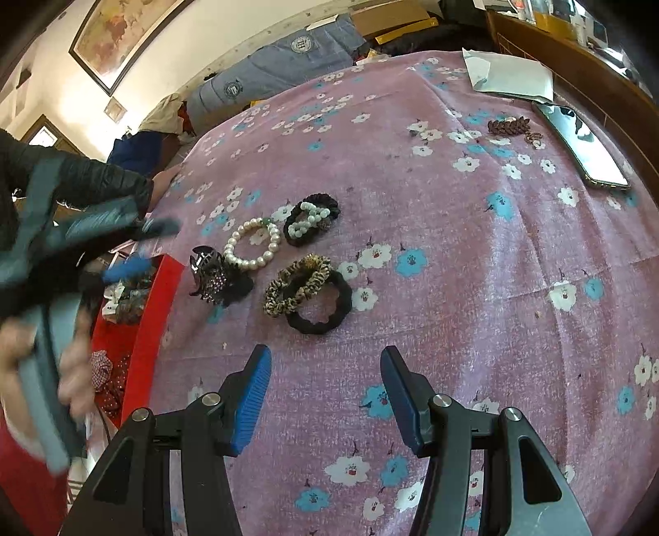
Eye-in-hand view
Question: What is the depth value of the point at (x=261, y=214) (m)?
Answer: 0.273 metres.

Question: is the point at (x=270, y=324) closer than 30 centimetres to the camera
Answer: Yes.

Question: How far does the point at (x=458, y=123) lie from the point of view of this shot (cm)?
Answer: 21.5 centimetres.

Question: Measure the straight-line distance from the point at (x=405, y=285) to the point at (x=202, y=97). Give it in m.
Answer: 2.045 metres.

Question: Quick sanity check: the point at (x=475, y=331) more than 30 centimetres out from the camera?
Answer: No.

